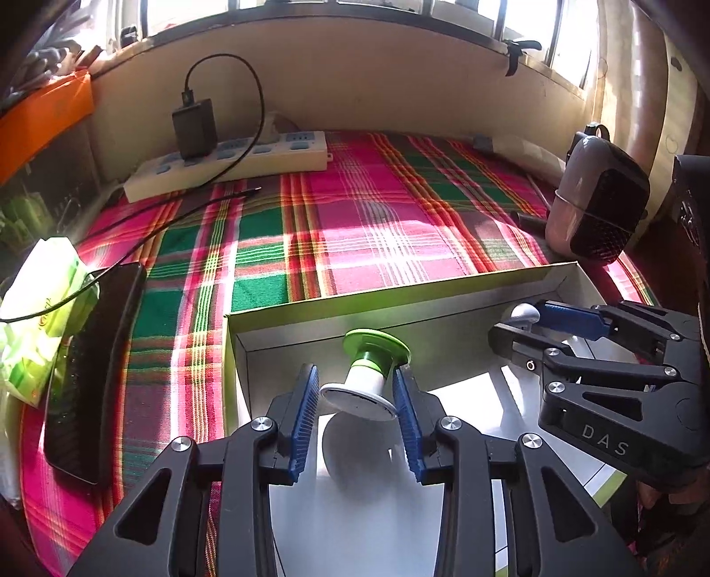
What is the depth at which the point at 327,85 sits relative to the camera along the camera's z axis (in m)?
0.30

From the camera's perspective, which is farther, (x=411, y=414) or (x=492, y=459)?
(x=411, y=414)

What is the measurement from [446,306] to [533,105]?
513mm

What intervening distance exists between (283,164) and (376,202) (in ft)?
0.37

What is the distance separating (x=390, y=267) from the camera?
7.42 inches

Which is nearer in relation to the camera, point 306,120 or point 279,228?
point 279,228

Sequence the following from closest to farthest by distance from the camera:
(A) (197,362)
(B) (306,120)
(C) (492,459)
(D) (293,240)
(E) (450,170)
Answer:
(C) (492,459)
(A) (197,362)
(D) (293,240)
(E) (450,170)
(B) (306,120)

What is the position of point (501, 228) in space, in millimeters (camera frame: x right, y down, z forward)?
(143, -71, 233)

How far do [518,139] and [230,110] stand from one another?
451mm

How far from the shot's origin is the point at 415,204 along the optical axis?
0.24 meters

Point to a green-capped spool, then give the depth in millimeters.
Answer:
(370, 370), 110 millimeters

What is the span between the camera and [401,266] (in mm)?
190

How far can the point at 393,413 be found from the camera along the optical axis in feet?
0.33

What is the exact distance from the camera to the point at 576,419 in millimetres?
65

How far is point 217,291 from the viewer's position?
0.543 feet

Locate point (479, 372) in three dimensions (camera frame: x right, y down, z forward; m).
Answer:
(0.072, 0.041, 0.142)

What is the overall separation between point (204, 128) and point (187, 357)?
0.837 feet

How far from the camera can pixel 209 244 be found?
0.632 ft

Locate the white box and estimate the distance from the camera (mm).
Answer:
[249, 355], 138 mm
